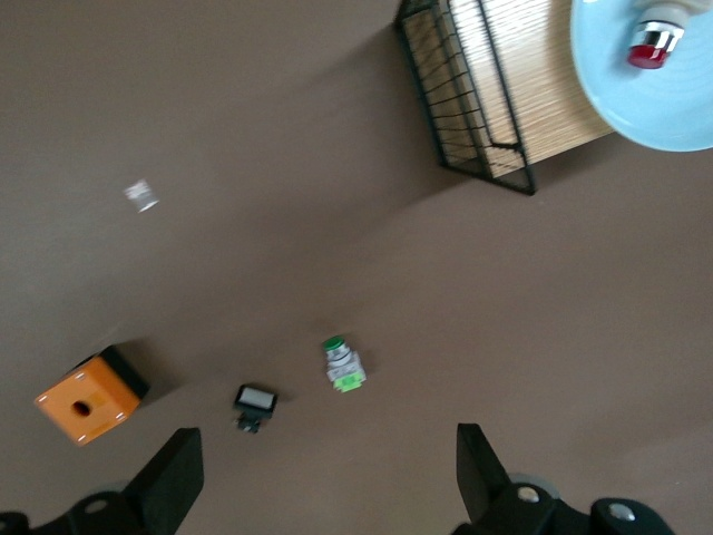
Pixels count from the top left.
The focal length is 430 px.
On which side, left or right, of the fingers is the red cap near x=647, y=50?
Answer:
right
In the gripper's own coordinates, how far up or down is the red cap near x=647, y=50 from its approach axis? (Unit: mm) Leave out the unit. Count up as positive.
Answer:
199
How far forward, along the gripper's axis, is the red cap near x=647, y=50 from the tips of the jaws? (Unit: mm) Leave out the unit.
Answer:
141
